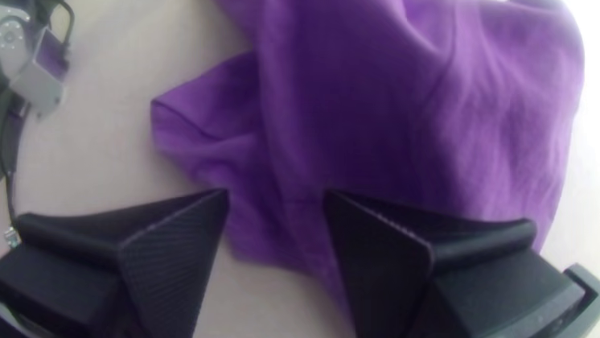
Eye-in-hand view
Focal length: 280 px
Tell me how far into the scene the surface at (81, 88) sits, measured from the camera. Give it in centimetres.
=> Approximately 21.6 centimetres.
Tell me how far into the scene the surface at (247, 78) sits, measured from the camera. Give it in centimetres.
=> Approximately 16.3 centimetres.
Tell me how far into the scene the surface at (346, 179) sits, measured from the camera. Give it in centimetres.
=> Approximately 11.6 centimetres.
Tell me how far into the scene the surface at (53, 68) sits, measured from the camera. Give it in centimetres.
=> Approximately 20.6 centimetres.
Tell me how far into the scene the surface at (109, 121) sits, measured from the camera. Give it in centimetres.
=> Approximately 19.7 centimetres.
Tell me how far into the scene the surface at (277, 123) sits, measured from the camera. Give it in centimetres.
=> Approximately 11.9 centimetres.
